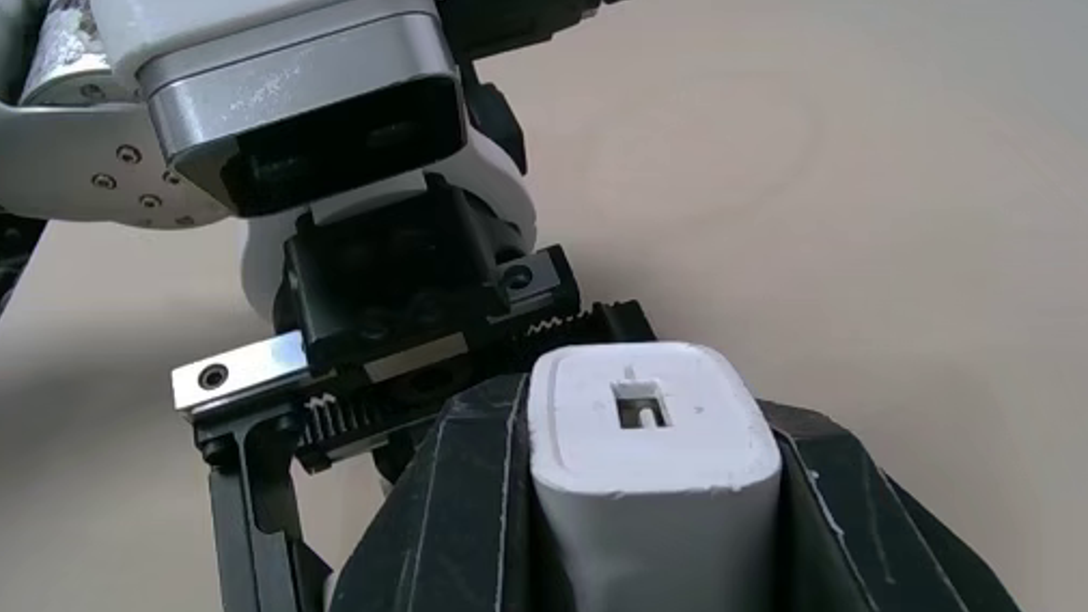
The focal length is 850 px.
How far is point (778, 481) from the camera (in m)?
0.072
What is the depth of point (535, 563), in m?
0.071
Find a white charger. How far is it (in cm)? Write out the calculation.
Position in the image: (651, 444)
Edge pixels: (567, 580), (770, 580)
Size in the image = 770 - 567 = 203 px
True size ≈ 1.7 cm
Distance from the camera = focal length × true size / size in the image = 850 × 1.7 / 203 = 7.1 cm
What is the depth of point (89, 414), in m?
0.268
